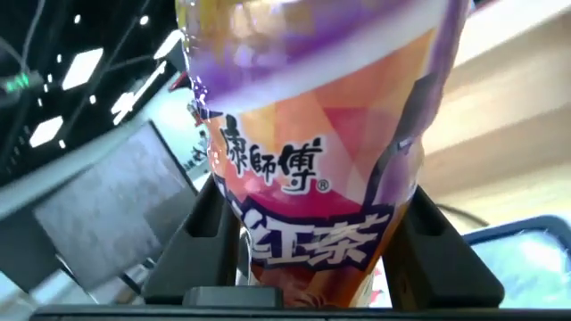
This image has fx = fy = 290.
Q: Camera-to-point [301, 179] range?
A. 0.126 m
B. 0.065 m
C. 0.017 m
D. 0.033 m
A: B. 0.065 m
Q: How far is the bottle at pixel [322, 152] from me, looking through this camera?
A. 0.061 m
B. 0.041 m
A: A. 0.061 m
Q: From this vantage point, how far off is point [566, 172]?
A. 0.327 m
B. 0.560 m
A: A. 0.327 m
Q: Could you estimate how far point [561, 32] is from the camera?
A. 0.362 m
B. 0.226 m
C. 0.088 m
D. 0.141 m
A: A. 0.362 m
